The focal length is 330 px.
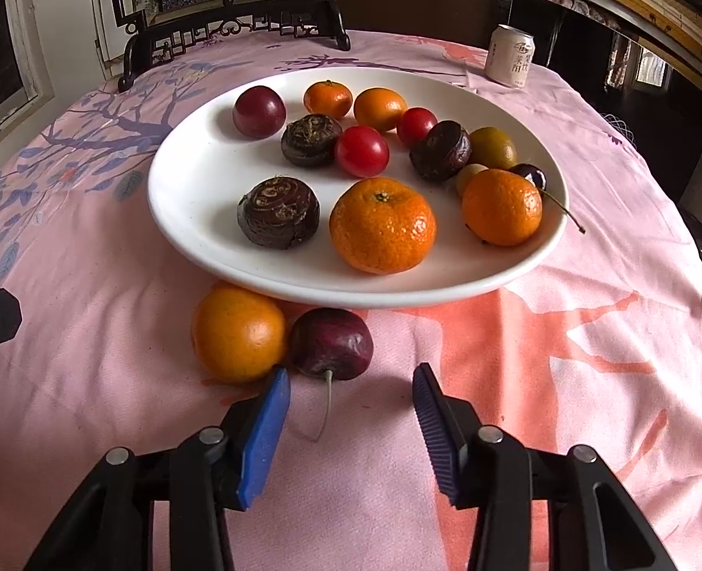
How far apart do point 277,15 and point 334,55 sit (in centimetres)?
16.6

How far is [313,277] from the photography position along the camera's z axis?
5.72 inches

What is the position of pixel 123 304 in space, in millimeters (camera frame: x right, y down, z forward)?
(-119, 10, 143)

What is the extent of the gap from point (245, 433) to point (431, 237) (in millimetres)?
102

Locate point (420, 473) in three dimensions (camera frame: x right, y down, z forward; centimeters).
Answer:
(2.5, 6.9, 10.6)

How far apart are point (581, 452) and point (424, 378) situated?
0.189 feet

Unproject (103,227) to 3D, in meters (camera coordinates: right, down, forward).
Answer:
(-0.170, -0.040, 0.178)

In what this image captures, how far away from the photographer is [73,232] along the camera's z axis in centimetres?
17.5

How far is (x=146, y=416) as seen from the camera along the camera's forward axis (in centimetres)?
11.2

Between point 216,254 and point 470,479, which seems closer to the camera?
point 470,479

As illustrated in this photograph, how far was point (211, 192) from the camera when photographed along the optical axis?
183mm

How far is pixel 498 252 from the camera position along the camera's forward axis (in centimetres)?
15.0

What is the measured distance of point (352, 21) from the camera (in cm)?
91.5

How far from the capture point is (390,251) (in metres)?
0.128

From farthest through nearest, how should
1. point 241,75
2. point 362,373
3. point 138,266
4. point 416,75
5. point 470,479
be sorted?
point 241,75 → point 416,75 → point 138,266 → point 362,373 → point 470,479

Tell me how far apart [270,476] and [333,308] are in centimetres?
6.6

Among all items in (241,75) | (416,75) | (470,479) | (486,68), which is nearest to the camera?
(470,479)

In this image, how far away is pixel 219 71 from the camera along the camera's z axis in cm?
34.7

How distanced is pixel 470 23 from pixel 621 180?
0.982 meters

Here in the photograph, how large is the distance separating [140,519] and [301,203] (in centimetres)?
13.6

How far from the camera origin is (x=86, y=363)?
12.2 cm

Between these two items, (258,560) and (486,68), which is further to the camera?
(486,68)

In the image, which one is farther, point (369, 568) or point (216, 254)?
point (216, 254)
